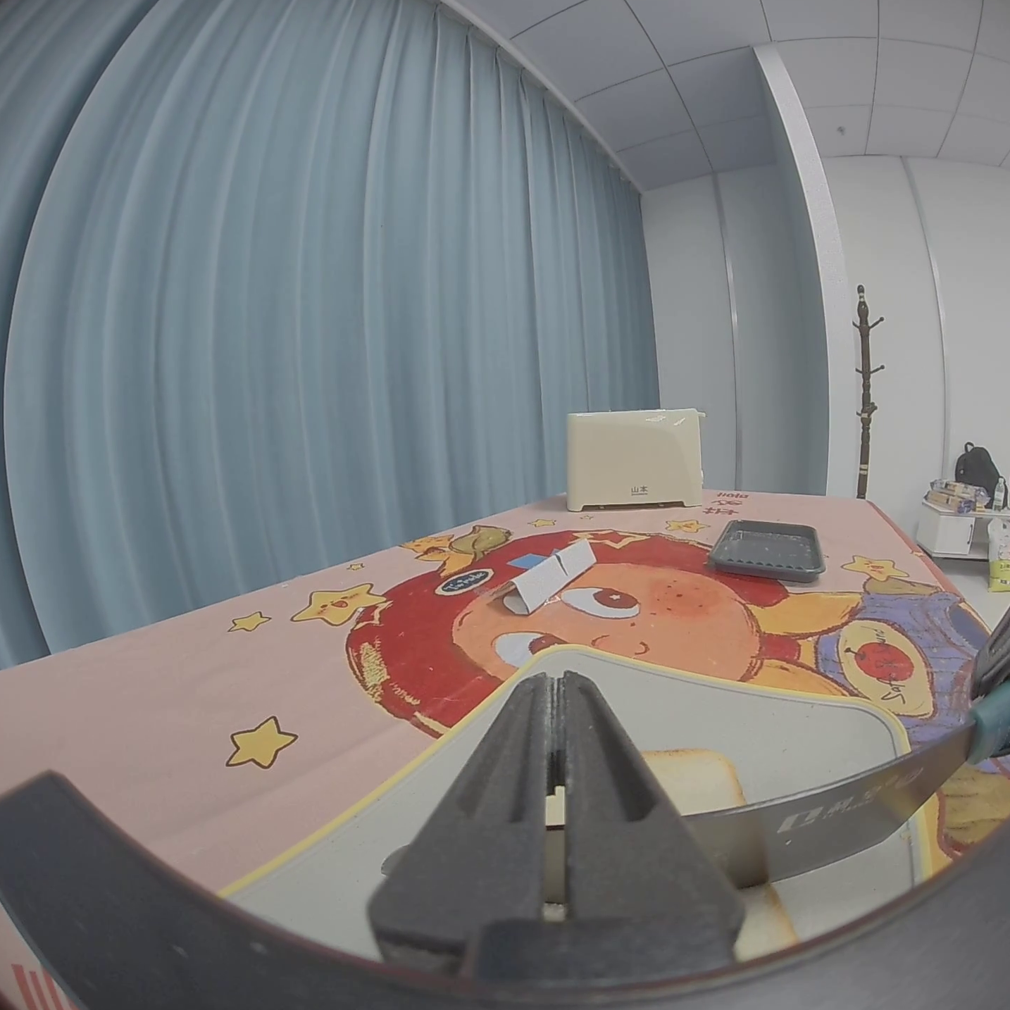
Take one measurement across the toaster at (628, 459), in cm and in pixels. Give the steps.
True size ≈ 22.2 cm
Endpoints: (566, 462), (701, 457)
Size in the image = √((701 - 566)² + (462 - 457)²) = 135 px
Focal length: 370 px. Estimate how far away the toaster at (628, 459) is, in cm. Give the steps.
Distance from the camera = focal length × true size / size in the image = 370 × 22.2 / 135 = 60.8 cm
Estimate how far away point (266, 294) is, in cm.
66.3
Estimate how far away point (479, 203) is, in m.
1.133
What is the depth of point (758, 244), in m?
2.084
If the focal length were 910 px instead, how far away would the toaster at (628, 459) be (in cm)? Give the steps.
Distance from the camera = focal length × true size / size in the image = 910 × 22.2 / 135 = 149.6 cm
